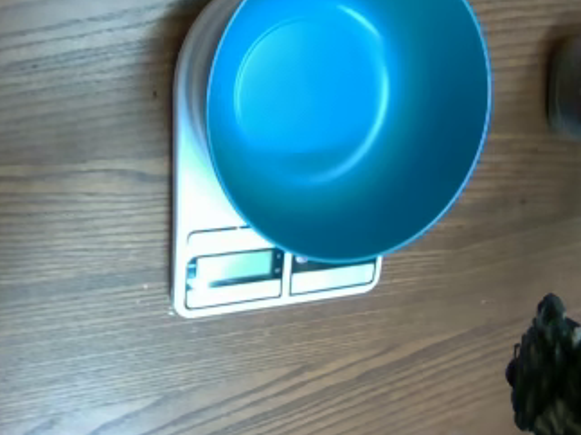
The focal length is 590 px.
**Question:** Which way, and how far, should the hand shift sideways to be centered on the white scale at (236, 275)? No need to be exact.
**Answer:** 10 millimetres left

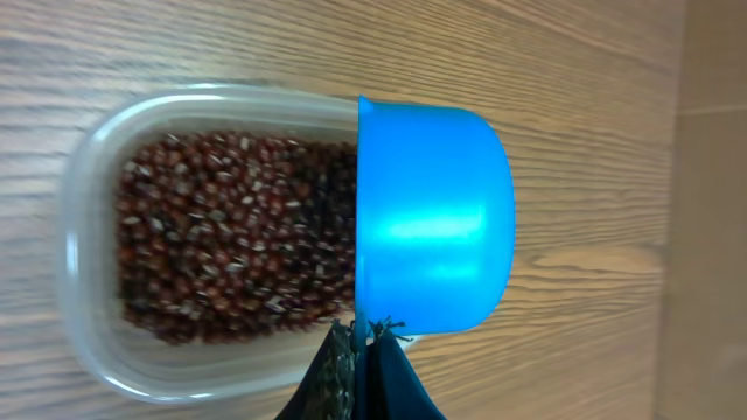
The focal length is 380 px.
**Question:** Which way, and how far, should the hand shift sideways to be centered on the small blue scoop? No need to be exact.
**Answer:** 17 millimetres right

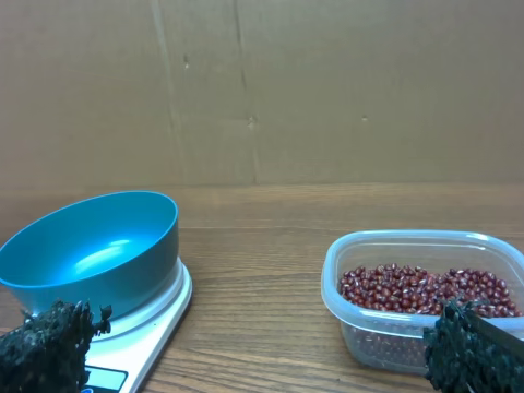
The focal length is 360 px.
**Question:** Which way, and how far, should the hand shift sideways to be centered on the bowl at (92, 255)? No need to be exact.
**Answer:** 202 millimetres left

